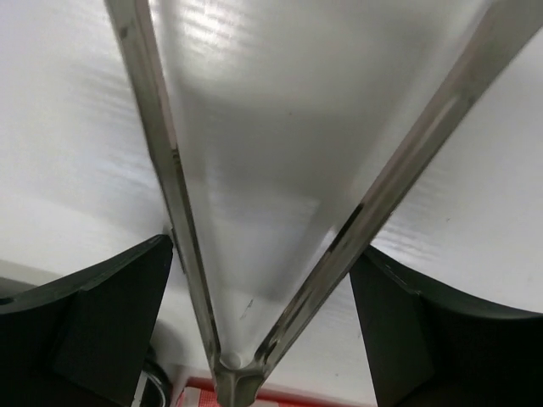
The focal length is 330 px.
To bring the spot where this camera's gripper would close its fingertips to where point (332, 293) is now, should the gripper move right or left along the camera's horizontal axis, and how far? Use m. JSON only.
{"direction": "right", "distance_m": 0.037}

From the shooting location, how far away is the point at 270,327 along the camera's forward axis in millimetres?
183

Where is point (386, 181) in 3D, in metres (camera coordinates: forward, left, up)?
(0.136, -0.047, 0.010)

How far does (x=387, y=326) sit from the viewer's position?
0.100m

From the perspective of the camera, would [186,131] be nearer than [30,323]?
No

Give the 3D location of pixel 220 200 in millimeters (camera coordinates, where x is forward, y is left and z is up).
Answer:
(142, 22, 3)

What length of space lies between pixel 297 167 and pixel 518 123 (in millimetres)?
84

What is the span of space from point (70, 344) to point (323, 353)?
0.491ft

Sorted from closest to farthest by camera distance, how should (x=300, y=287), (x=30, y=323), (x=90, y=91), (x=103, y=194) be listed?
(x=30, y=323)
(x=90, y=91)
(x=103, y=194)
(x=300, y=287)

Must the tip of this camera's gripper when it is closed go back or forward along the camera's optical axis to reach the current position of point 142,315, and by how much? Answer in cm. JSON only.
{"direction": "back", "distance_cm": 2.9}

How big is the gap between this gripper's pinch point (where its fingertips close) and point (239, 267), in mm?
20

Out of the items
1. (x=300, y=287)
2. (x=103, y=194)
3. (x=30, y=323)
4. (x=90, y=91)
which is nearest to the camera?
(x=30, y=323)

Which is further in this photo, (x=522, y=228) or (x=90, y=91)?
(x=522, y=228)

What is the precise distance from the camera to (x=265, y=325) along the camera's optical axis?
182 millimetres

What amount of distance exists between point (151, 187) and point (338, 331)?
0.125m

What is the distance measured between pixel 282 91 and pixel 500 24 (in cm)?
7.3

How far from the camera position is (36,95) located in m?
0.120

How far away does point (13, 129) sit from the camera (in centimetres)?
12.6

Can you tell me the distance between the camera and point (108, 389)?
0.096m

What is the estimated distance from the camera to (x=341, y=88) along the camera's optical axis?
0.386 feet

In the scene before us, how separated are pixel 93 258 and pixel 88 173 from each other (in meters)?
0.046

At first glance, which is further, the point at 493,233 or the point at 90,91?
the point at 493,233

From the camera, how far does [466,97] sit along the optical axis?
11.8cm

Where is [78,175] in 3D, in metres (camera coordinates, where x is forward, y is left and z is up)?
(0.136, 0.080, 0.013)

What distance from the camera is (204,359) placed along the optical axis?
0.199 meters

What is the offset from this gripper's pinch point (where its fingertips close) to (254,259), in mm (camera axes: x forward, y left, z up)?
(9, 2, -9)

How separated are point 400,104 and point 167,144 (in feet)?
0.289
